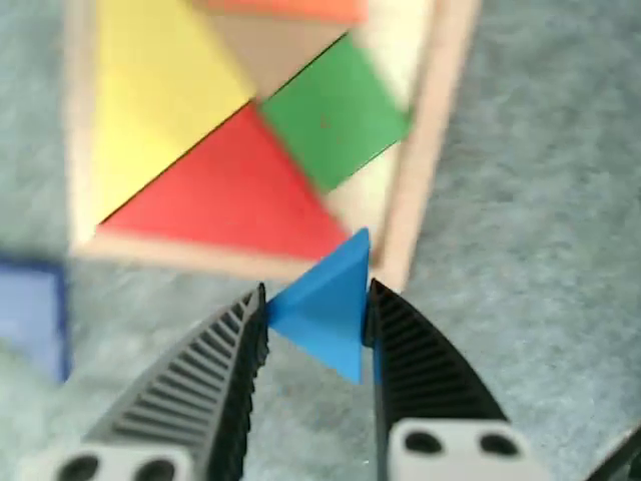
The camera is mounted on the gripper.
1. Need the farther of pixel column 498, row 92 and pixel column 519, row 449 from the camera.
Pixel column 498, row 92
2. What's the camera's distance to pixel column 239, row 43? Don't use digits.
Thirteen centimetres
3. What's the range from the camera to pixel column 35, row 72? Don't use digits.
Fourteen centimetres
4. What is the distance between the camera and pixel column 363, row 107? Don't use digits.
Thirteen centimetres
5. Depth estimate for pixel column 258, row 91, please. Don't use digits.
Thirteen centimetres
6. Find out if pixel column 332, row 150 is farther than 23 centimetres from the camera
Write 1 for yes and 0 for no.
0
